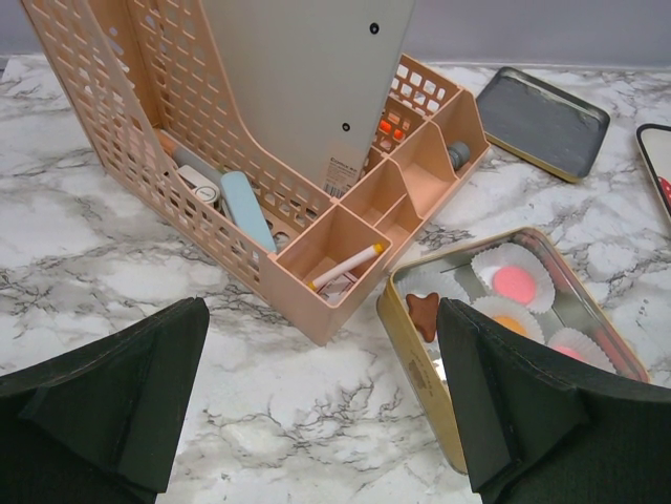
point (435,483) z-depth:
13 inches
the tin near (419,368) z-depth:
14 inches
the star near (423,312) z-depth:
16 inches
